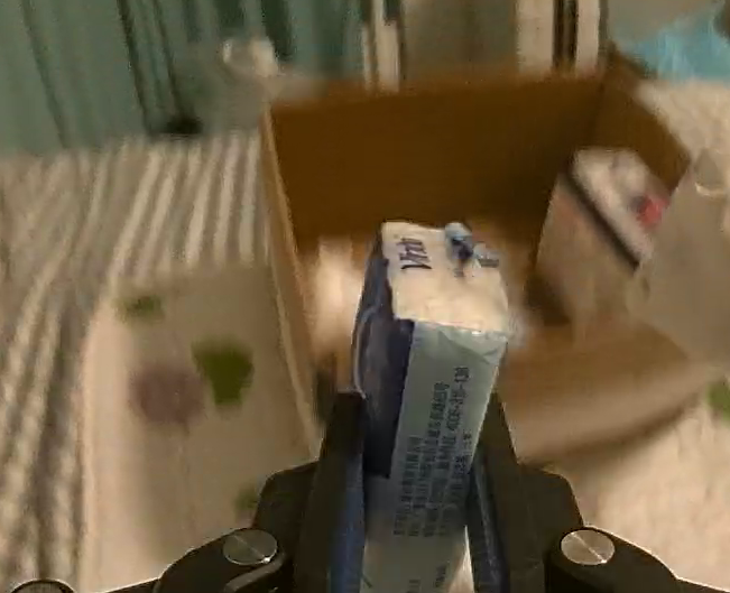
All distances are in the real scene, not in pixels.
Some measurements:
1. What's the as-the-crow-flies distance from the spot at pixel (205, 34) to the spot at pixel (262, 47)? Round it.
~69 cm
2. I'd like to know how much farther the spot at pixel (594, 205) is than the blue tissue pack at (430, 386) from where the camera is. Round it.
Something like 25 cm.
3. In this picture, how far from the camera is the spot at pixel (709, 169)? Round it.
Somewhere near 16 cm.
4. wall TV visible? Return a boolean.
false
